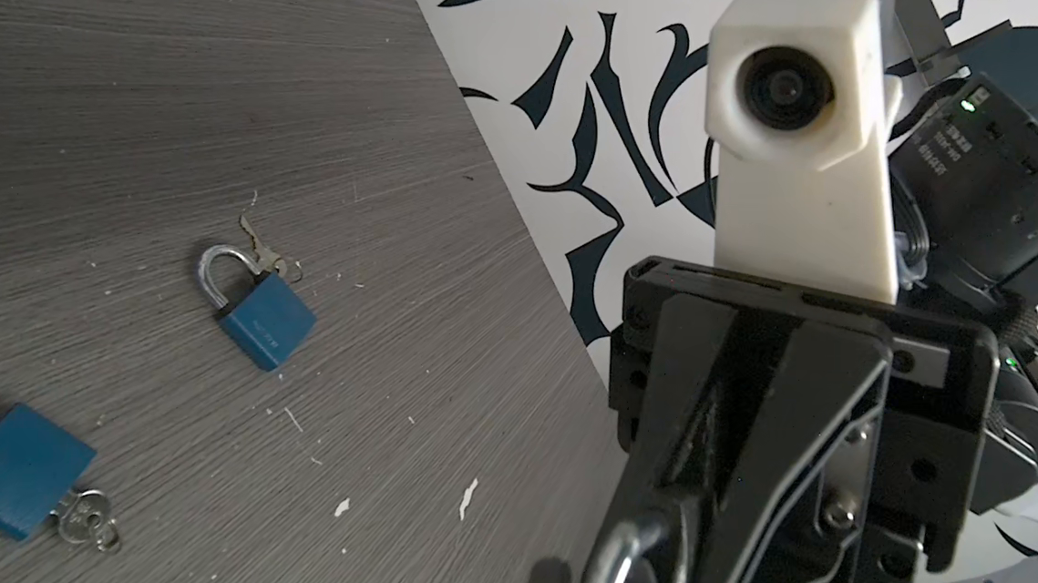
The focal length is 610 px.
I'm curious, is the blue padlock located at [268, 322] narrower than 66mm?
Yes
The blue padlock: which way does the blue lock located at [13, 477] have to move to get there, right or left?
Right
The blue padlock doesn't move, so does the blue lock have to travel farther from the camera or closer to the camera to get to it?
Farther
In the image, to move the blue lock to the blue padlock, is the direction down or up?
Up
